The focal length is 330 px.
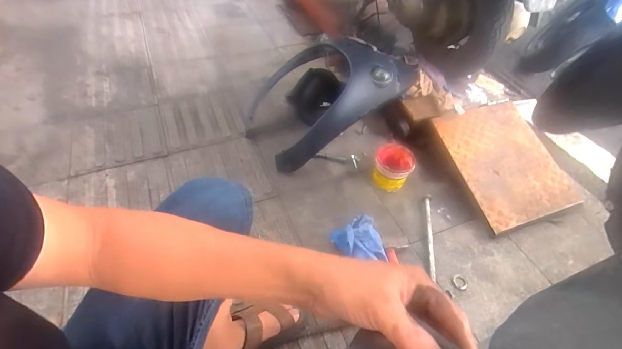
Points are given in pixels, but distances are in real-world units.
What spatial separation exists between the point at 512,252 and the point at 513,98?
645 millimetres

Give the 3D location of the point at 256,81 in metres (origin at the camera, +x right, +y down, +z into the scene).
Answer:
(-0.223, -0.381, 1.346)

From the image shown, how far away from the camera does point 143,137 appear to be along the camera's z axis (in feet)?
3.734

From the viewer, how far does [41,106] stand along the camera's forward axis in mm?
1230

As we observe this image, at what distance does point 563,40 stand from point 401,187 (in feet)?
2.464

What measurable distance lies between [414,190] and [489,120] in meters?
0.363

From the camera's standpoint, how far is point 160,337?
1.268 ft

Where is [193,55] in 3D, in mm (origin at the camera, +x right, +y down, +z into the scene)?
(-518, -527, 1452)

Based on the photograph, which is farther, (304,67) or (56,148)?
(304,67)

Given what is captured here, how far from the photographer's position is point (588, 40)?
3.622 ft

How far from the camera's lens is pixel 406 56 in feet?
4.127

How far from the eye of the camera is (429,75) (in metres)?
1.215

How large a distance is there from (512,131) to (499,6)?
0.410 m

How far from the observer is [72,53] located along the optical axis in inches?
56.93

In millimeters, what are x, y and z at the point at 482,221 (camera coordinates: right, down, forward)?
(532, 146, 1020)

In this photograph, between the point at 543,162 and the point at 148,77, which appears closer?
the point at 543,162

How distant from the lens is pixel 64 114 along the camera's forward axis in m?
1.269

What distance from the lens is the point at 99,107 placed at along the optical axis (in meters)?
1.260

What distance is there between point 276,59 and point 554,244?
1242 mm

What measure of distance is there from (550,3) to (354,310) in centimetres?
123.3

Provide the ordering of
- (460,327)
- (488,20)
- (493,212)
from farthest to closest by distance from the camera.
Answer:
(488,20)
(493,212)
(460,327)

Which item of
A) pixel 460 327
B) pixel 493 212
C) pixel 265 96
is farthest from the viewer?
pixel 265 96

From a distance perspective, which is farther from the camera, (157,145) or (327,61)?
(327,61)
